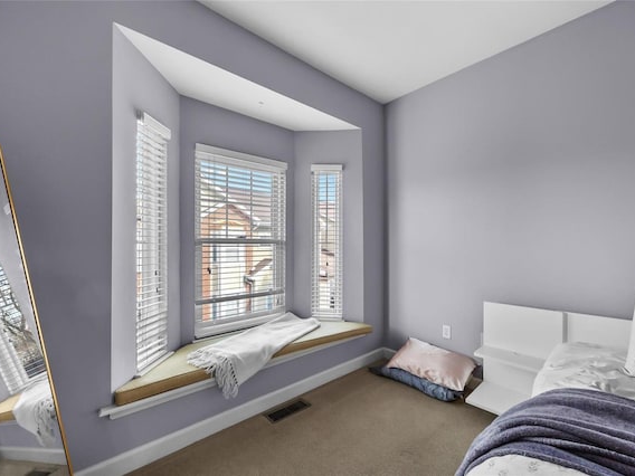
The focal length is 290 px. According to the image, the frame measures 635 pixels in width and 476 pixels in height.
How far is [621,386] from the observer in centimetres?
128

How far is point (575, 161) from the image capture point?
2.10m

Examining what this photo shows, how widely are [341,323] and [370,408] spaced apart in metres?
0.84

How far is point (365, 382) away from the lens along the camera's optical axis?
271cm

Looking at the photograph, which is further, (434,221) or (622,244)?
(434,221)

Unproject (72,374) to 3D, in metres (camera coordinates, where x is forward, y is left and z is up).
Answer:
(1.43, 1.23, -0.69)

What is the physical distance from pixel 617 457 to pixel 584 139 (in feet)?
6.81

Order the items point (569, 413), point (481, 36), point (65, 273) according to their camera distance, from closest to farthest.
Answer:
point (569, 413) → point (65, 273) → point (481, 36)

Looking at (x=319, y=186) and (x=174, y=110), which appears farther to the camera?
(x=319, y=186)

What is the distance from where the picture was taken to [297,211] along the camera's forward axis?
315cm

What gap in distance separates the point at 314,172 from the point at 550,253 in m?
2.15

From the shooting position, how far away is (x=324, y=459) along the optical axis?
5.79 feet

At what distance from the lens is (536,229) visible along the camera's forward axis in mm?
2264

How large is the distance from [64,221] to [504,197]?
2.99 m

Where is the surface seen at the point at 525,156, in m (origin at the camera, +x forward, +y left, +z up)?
(2.32, -1.64, 0.64)

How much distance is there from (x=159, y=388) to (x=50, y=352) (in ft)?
1.89

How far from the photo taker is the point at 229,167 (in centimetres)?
270

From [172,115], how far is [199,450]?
7.82 feet

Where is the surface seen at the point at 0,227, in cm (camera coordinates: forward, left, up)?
(117, 131, 4)

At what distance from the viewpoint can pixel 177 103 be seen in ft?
7.66

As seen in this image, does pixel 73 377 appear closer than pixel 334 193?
Yes

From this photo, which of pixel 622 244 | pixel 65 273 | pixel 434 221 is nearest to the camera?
pixel 65 273

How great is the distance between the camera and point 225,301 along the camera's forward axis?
261 cm
